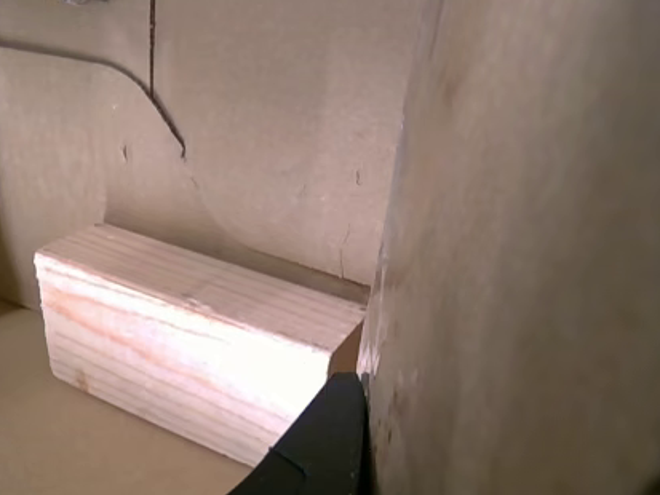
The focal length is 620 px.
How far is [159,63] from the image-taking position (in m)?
0.245

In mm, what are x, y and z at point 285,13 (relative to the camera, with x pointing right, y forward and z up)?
(-16, 223, 82)

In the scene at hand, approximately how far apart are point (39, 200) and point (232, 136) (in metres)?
0.109

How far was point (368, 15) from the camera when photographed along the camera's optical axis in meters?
0.212

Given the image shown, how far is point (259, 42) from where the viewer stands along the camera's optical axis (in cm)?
22.9

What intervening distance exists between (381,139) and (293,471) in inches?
6.54

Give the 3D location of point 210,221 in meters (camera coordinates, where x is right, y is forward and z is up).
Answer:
(-0.048, 0.250, 0.010)

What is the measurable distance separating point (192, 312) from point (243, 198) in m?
0.051

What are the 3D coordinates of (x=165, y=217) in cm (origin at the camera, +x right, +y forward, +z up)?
(-6.9, 25.8, 1.2)

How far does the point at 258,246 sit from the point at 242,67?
0.067 m

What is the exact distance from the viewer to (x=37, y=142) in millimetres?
276

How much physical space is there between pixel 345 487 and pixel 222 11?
206mm

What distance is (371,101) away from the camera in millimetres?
218

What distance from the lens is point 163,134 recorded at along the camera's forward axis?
250 mm

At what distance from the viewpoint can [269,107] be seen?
0.232m

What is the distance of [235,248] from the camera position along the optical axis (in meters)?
0.248

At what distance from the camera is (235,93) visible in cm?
23.6

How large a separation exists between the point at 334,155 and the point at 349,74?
28mm
